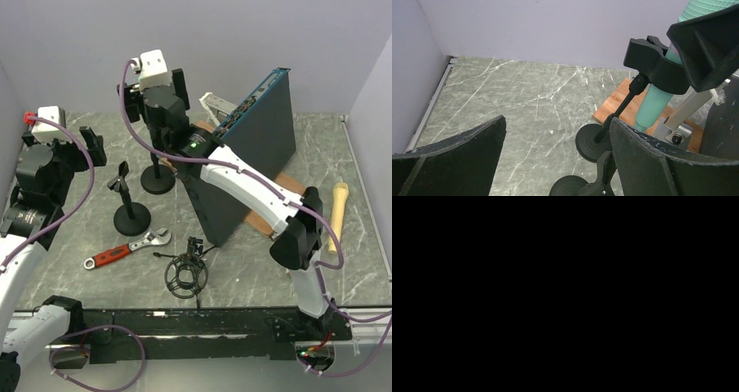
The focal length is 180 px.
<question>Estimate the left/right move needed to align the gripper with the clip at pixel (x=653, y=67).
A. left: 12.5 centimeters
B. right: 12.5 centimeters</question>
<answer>B. right: 12.5 centimeters</answer>
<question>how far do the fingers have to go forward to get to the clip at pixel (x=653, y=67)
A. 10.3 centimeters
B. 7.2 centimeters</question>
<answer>A. 10.3 centimeters</answer>
